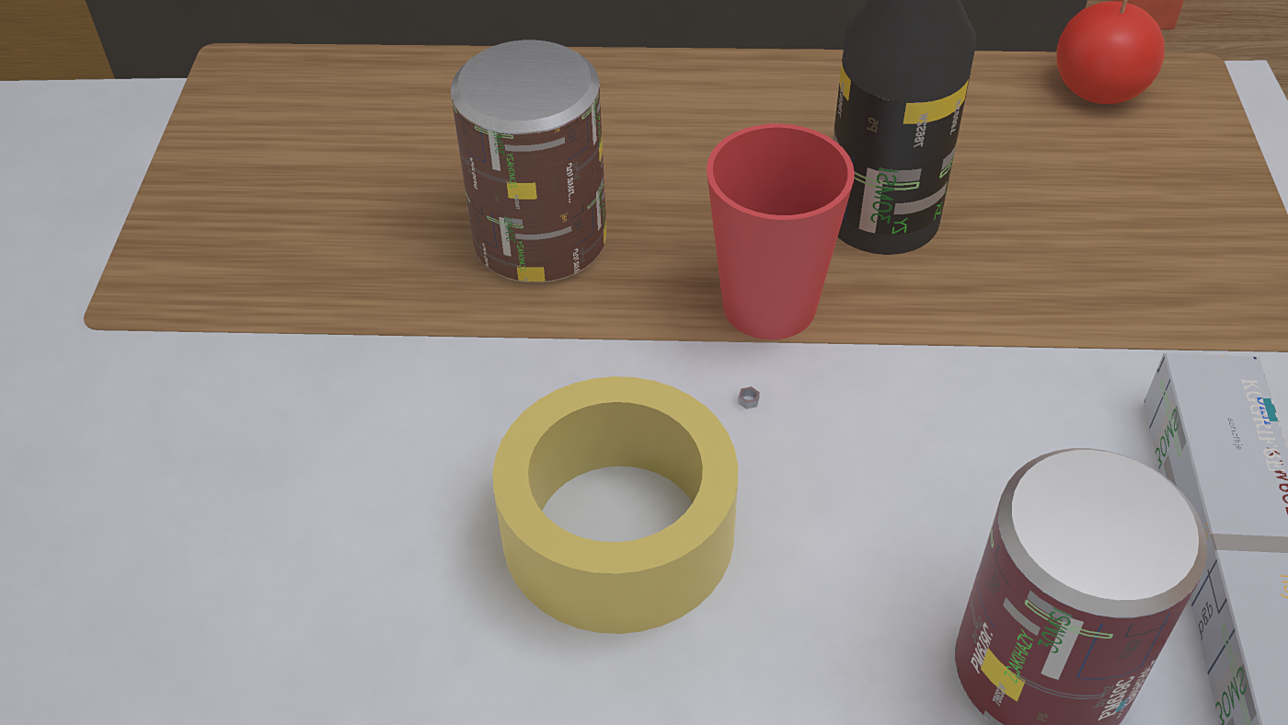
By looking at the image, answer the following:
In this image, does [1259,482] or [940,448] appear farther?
[940,448]

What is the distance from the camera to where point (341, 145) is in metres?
0.806

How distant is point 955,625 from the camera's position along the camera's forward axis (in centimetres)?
58.4

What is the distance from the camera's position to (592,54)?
0.864m

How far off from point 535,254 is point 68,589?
276 mm

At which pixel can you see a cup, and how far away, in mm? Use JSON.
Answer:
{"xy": [771, 247], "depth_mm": 636}

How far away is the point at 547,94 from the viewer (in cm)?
65.7

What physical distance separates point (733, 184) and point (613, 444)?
0.487ft

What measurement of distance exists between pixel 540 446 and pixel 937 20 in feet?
0.908

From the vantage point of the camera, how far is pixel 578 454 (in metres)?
0.629

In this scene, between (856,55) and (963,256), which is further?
(963,256)

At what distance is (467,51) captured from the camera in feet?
2.846

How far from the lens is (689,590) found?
1.894ft

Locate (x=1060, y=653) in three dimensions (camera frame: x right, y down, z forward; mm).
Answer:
(152, 107, 491)

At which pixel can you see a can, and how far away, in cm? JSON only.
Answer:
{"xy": [532, 159], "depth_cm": 65.7}

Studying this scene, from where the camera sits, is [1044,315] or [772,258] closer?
[772,258]

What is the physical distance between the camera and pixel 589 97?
65.9 centimetres

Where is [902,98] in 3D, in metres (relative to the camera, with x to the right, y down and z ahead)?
(0.127, -0.129, 0.659)

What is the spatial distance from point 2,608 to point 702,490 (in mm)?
316
